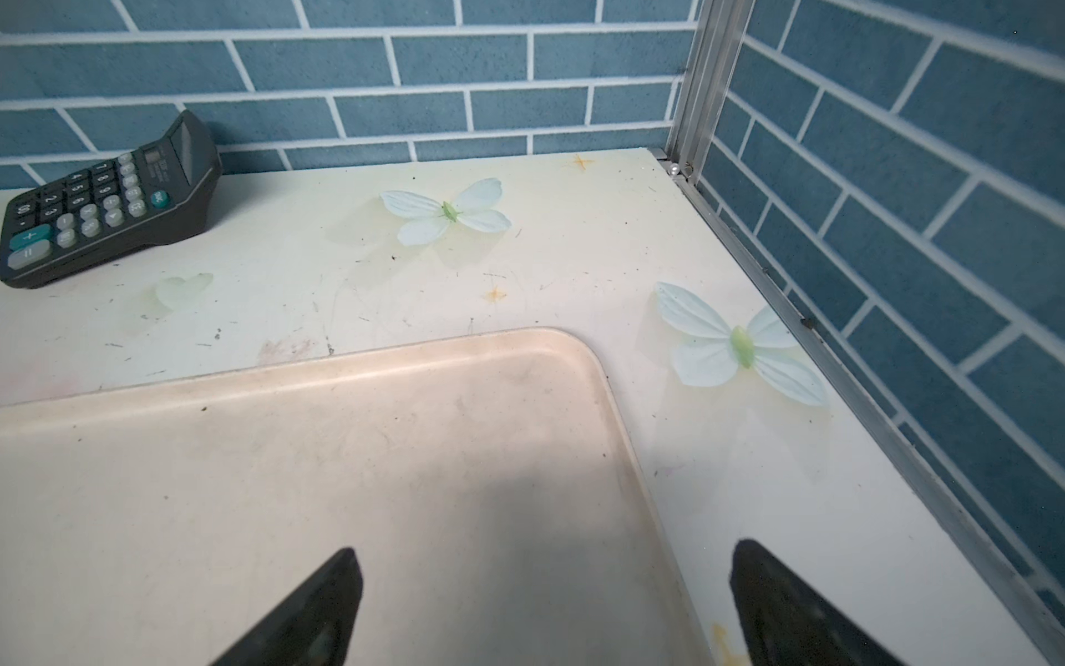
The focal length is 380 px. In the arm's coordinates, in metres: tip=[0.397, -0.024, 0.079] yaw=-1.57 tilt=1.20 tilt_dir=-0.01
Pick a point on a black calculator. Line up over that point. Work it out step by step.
Black calculator: pixel (110, 201)
Spot straight below the gripper: (535, 612)
Error right in the image ≈ -0.306 m
Error up in the image ≈ 0.231 m
Image right, in the arm's axes = (cos(yaw), sin(yaw)) = (cos(-1.57), sin(-1.57)) = (0.001, -1.000)
Image up, in the arm's axes = (-sin(yaw), cos(yaw)) = (1.000, 0.001)
Move = error right × image right + error up × image up = -0.306 × (0.001, -1.000) + 0.231 × (1.000, 0.001) = (0.231, 0.306) m
Goal = tip + move = (0.397, -0.024) + (0.231, 0.306) = (0.628, 0.282) m
Distance to move = √(0.231² + 0.306²) = 0.383 m
Already lined up (within 0.02 m)? 0.383 ≥ 0.02, so no
